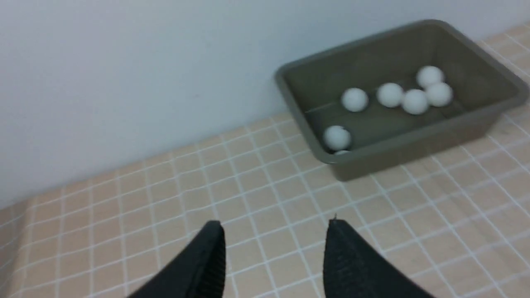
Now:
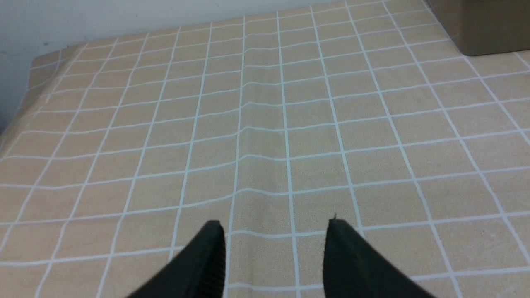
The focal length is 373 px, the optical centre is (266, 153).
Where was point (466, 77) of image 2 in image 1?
[343, 203]
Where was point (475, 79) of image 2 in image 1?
[348, 204]
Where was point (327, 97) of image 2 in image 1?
[255, 236]
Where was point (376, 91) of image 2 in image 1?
[287, 225]
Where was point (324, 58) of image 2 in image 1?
[244, 193]
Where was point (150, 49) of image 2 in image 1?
[97, 201]
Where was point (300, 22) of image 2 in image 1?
[218, 155]
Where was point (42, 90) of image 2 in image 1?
[11, 264]
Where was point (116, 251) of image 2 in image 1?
out of view
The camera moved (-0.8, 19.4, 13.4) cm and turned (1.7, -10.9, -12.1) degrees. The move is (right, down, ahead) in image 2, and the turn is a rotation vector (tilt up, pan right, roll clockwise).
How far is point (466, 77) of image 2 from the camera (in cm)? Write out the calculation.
Same point in image 1: (343, 203)
Lens distortion: small
Corrected for the turn = (343, 203) rotated by (-1.7, 10.9, 12.1) degrees = (406, 241)
Shift in y = 241 - 77 = 164 px
Pixels from centre = 241 - 153 = 88 px
Depth = (focal length * move down - pixels from centre * move ahead) / shift = (373 * 19.4 - 88 * 13.4) / 164 = (7236.2 - 1179.2) / 164 = 6057 / 164 = 36.9 cm
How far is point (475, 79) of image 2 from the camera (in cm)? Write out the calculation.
Same point in image 1: (348, 204)
Lens distortion: small
Corrected for the turn = (348, 204) rotated by (-1.7, 10.9, 12.1) degrees = (412, 244)
Shift in y = 244 - 79 = 165 px
Pixels from centre = 244 - 153 = 91 px
Depth = (focal length * move down - pixels from centre * move ahead) / shift = (373 * 19.4 - 91 * 13.4) / 165 = (7236.2 - 1219.4) / 165 = 6016.8 / 165 = 36.5 cm
